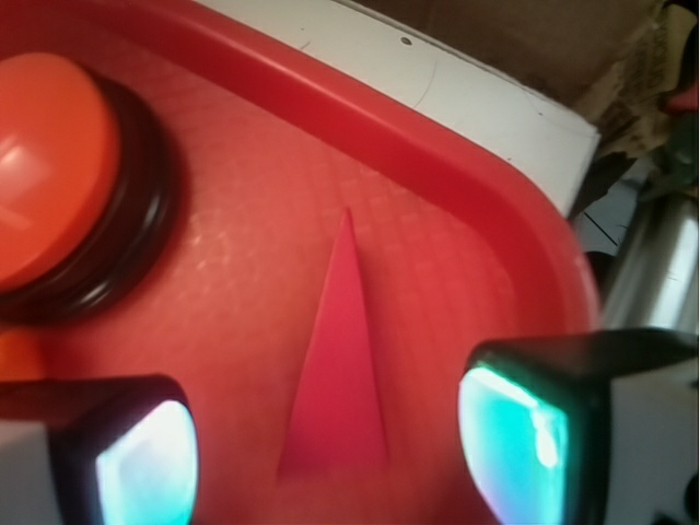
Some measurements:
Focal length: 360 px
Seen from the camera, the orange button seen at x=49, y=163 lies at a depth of 8.7 centimetres.
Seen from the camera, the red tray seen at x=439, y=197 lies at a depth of 11.7 centimetres.
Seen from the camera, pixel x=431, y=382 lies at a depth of 11.0 centimetres.
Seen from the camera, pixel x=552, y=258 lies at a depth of 10.5 centimetres.
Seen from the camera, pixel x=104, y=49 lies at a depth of 12.9 centimetres.
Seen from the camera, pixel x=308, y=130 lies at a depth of 12.3 centimetres.
